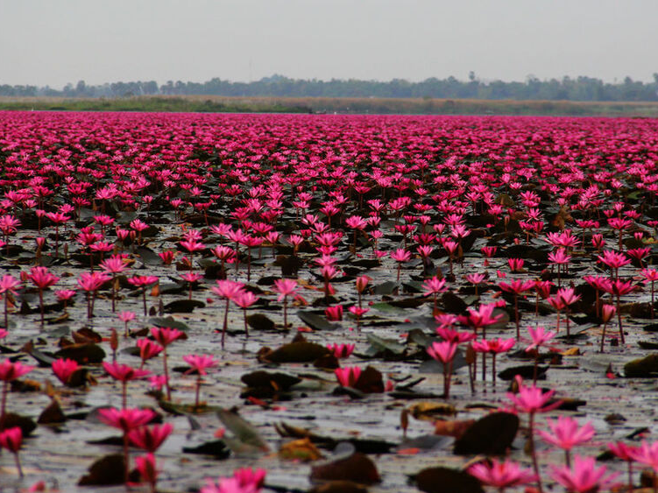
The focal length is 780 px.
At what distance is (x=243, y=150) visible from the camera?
13.6 meters

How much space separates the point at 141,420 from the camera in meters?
1.91

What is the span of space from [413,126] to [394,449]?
73.0ft

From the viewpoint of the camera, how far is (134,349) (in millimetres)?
3166

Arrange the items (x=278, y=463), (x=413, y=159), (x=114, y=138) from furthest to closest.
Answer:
(x=114, y=138) → (x=413, y=159) → (x=278, y=463)

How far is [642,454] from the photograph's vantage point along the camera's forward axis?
1.83 meters

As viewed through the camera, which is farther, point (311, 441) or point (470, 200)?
point (470, 200)

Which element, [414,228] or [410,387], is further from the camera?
[414,228]

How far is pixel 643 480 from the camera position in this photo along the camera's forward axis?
207 centimetres

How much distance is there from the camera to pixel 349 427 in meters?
2.49

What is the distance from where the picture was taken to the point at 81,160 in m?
11.7

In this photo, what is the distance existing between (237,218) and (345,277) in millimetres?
1734

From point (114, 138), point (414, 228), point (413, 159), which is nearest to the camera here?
point (414, 228)

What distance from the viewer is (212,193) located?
355 inches

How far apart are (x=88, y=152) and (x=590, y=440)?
12402 millimetres

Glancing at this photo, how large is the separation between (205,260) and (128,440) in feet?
11.0

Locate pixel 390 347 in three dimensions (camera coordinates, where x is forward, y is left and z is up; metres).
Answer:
(3.25, -0.25, -0.41)

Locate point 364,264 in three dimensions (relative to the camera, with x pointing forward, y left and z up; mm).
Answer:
(5176, -237, -120)

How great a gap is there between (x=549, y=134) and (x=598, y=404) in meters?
18.2

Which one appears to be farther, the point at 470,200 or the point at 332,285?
the point at 470,200

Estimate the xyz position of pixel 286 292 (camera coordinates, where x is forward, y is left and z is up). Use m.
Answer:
(3.24, 0.18, -0.19)

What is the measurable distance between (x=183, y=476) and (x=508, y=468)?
0.87m

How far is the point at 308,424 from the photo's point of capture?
8.26 ft
